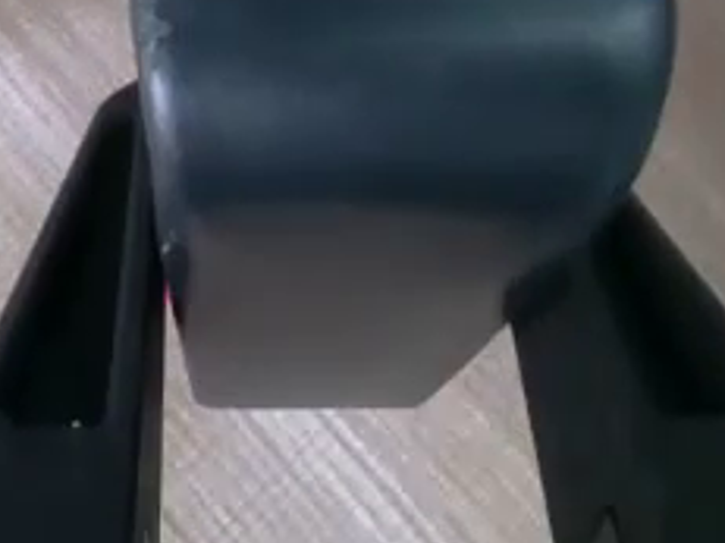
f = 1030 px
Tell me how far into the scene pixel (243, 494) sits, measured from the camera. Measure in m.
0.239 m
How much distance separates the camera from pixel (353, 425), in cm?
25.1 cm
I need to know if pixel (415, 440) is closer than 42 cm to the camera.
yes
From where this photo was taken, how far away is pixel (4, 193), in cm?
23.7 cm
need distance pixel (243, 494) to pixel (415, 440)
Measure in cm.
4.5 cm
